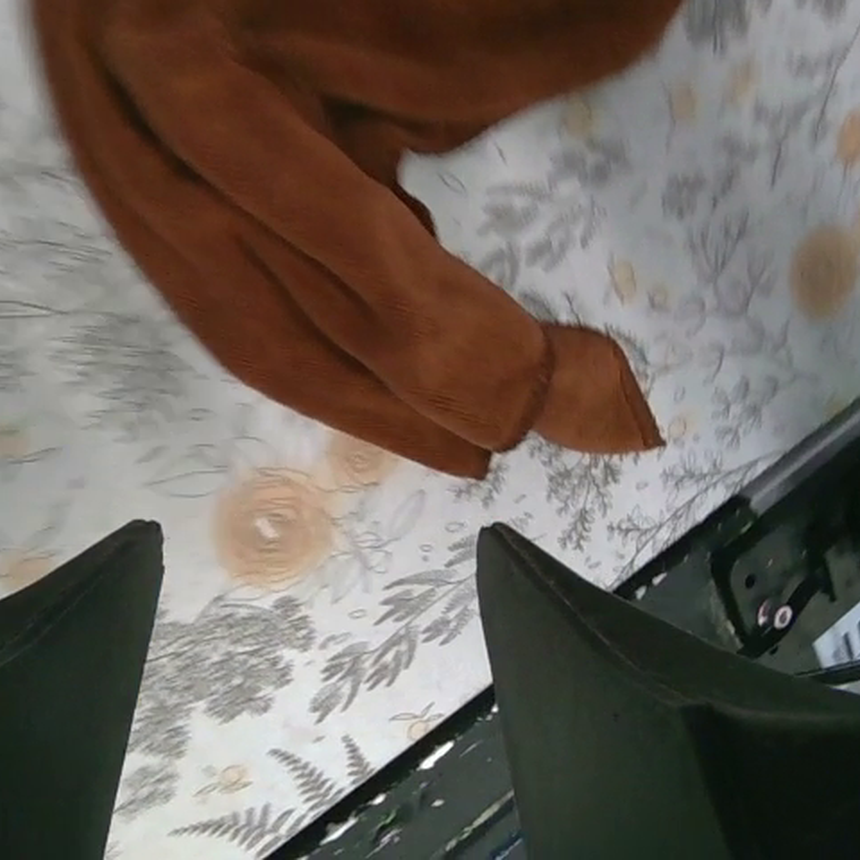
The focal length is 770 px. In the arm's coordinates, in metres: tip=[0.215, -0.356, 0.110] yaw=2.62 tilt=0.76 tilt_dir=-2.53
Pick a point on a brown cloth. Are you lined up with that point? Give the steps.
Brown cloth: pixel (246, 108)
Where the gripper would land if lowered straight down: (200, 440)
Error right in the picture ≈ 0.010 m
Error up in the picture ≈ 0.096 m
Picture right, in the arm's axes = (cos(yaw), sin(yaw)) = (cos(2.62), sin(2.62)) = (-0.867, 0.498)
Picture up, in the arm's axes = (-sin(yaw), cos(yaw)) = (-0.498, -0.867)
Move = error right * picture right + error up * picture up = 0.010 * (-0.867, 0.498) + 0.096 * (-0.498, -0.867) = (-0.056, -0.078) m
Target = tip + move = (0.215, -0.356) + (-0.056, -0.078) = (0.159, -0.434) m
Length of the move = sqrt((-0.056)^2 + (-0.078)^2) = 0.096 m
Lined up (within 0.02 m)? 0.096 >= 0.02, so no
